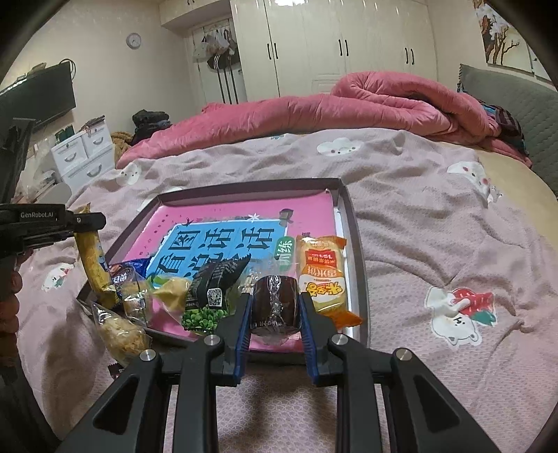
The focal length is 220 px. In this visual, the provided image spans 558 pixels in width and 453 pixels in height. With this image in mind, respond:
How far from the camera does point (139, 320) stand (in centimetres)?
13.4

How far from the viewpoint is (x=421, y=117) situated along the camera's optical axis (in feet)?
1.654

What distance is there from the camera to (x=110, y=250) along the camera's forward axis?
0.743 feet

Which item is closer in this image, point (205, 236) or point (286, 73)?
point (205, 236)

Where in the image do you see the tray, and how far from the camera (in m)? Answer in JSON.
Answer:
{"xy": [349, 223], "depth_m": 0.217}

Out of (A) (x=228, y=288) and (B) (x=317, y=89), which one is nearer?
(A) (x=228, y=288)

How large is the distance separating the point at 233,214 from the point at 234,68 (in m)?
3.214

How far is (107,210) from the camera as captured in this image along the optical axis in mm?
351

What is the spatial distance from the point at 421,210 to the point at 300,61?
2.497 m

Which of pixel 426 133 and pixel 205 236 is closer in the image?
pixel 205 236

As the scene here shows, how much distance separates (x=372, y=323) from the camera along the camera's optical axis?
0.146 meters

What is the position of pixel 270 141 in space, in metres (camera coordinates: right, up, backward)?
(-0.014, 0.236, -0.457)

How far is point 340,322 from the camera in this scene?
13.2 centimetres

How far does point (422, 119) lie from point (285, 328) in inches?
30.70

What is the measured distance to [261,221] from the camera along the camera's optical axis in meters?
0.264

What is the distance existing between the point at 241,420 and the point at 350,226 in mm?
197

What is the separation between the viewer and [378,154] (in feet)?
1.146

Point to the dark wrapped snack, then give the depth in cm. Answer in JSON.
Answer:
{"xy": [276, 307], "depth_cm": 9.5}

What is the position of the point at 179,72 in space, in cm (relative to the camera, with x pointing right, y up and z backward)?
(-137.1, 241.6, -204.9)
